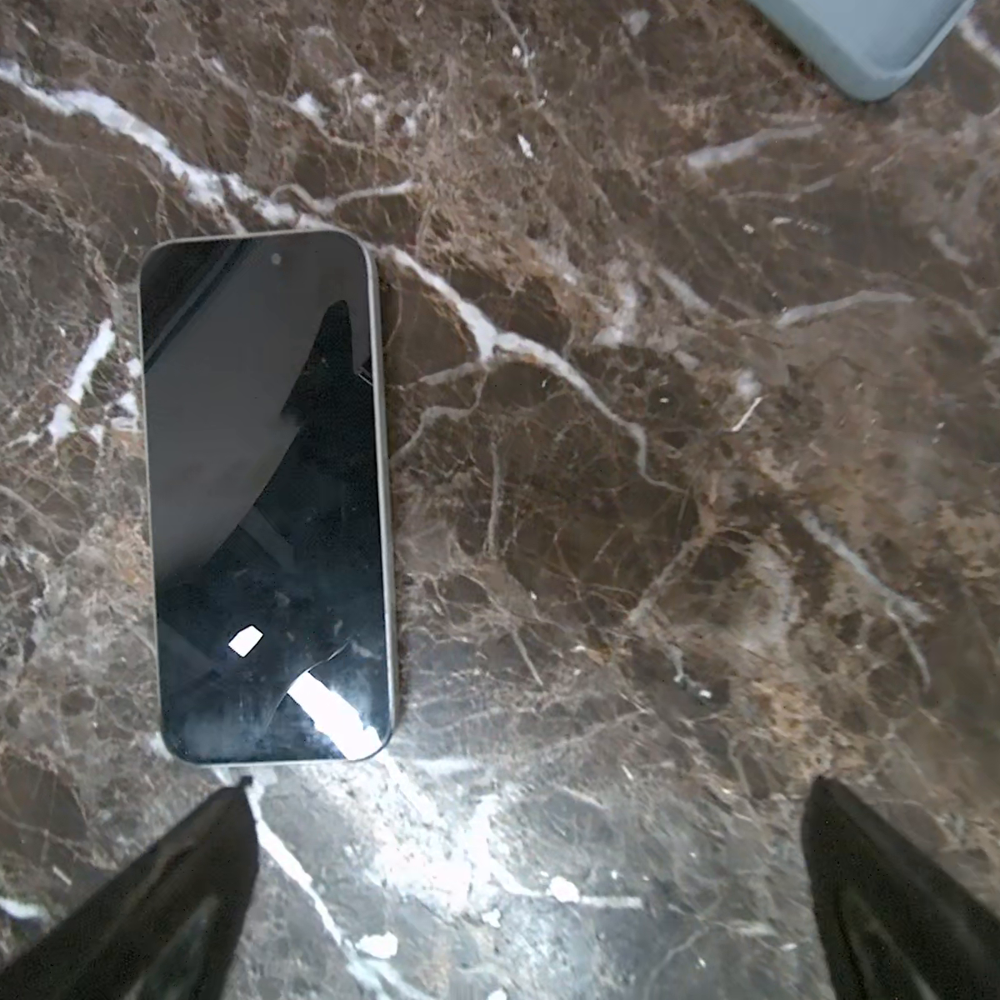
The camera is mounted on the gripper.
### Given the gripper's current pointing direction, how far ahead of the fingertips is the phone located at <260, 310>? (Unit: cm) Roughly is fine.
11 cm

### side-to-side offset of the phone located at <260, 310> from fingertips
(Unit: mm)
left by 78 mm

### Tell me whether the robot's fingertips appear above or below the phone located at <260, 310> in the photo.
below

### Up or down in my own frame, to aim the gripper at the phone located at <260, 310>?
up

